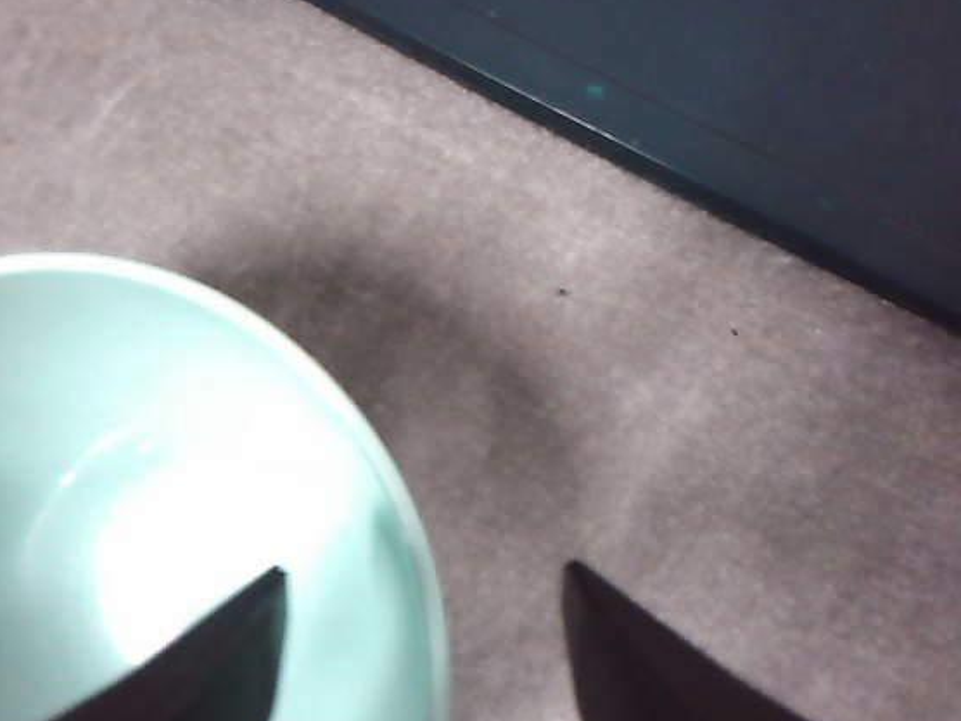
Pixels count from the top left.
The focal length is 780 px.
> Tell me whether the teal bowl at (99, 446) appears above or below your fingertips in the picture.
The teal bowl at (99, 446) appears above the fingertips in the picture.
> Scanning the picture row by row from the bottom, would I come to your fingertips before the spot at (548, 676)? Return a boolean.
False.
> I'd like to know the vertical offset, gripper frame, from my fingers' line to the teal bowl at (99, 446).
Target offset 0.005 m up.
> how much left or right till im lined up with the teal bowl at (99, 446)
It comes to 0.068 m left.
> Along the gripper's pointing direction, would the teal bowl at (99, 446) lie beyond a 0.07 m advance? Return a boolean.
false
